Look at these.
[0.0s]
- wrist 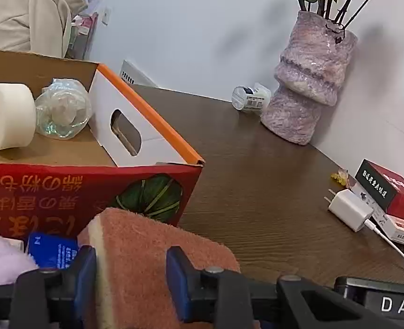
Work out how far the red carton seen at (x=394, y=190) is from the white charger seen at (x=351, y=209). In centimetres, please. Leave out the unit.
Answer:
8.8
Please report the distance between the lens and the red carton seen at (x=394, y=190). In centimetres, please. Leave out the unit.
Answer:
44.5
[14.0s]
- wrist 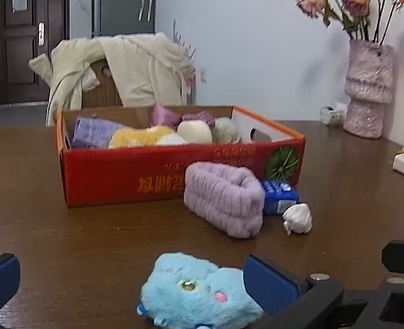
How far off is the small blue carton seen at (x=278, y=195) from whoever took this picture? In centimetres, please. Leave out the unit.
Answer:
40.5
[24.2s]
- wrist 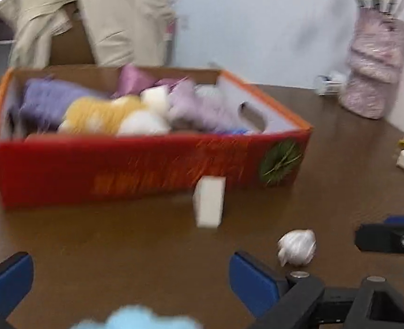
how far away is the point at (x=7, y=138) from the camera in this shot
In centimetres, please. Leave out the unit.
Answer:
30.0
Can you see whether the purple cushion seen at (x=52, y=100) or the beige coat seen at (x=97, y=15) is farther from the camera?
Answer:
beige coat
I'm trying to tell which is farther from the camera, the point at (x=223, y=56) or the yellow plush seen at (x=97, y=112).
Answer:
point at (x=223, y=56)
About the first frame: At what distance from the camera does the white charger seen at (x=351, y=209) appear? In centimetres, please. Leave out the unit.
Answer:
42.0
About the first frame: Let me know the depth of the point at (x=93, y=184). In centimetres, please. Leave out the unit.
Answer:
19.3
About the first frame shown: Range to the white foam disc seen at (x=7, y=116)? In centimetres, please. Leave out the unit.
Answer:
25.2
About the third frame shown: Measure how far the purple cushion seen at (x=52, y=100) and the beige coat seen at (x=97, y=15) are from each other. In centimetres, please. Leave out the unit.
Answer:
74.4
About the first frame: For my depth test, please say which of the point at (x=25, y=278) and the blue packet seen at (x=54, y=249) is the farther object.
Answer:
blue packet seen at (x=54, y=249)
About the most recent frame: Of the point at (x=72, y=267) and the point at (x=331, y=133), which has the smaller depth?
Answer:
point at (x=72, y=267)
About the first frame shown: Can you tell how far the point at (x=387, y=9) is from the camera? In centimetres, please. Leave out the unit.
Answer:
56.2
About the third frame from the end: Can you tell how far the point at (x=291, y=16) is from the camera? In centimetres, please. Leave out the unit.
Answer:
76.1
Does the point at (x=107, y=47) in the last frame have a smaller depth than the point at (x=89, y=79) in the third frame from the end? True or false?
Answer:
False.
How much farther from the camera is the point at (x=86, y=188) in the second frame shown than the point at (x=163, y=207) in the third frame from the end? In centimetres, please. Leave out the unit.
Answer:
14.1
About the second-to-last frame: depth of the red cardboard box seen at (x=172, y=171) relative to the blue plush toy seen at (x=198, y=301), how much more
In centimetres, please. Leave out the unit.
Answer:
19.5
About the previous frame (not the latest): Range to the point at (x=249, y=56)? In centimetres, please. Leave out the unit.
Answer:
153.2
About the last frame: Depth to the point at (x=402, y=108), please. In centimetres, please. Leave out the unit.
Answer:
73.3
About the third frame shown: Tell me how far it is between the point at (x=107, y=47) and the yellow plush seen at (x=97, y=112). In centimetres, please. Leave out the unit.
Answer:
77.9
